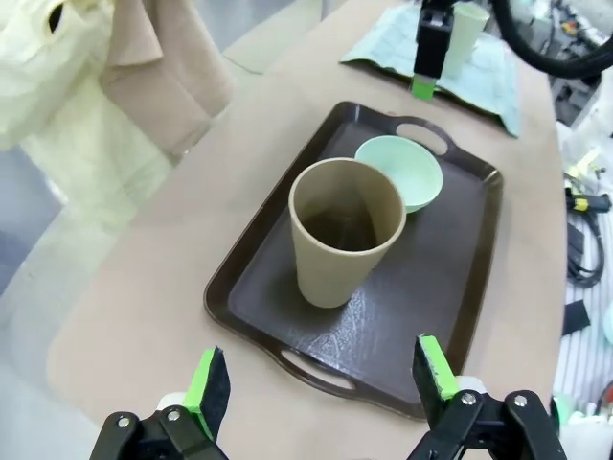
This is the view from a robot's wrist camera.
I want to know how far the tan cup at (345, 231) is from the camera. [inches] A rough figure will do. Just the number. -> 14
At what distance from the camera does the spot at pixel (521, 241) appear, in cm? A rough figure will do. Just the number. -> 45
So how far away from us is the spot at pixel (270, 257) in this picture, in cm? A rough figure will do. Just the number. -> 41
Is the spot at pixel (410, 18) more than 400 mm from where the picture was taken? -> yes
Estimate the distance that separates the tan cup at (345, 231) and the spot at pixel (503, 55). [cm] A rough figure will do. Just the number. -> 74
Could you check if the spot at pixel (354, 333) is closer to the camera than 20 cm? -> no
